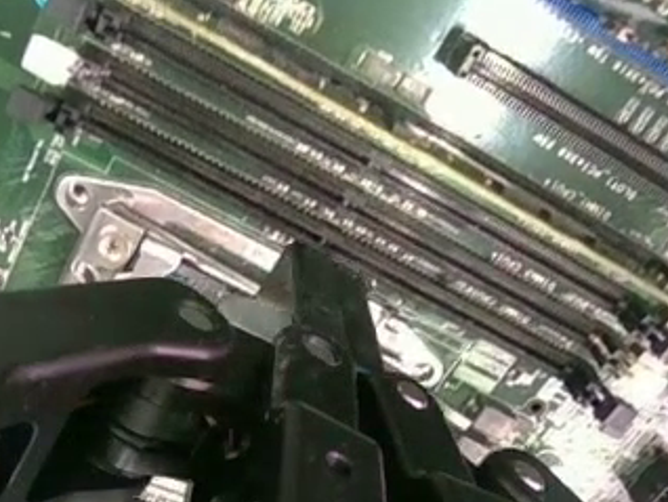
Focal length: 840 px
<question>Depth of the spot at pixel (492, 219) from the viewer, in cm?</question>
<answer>19.7</answer>
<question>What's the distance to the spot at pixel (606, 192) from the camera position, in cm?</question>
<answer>19.9</answer>
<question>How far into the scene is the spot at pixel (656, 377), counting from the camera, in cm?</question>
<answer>19.7</answer>
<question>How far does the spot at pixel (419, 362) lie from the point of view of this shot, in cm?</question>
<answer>21.1</answer>
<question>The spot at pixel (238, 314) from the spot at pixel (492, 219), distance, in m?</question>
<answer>0.083</answer>
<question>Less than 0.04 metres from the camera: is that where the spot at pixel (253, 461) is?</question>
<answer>nope</answer>
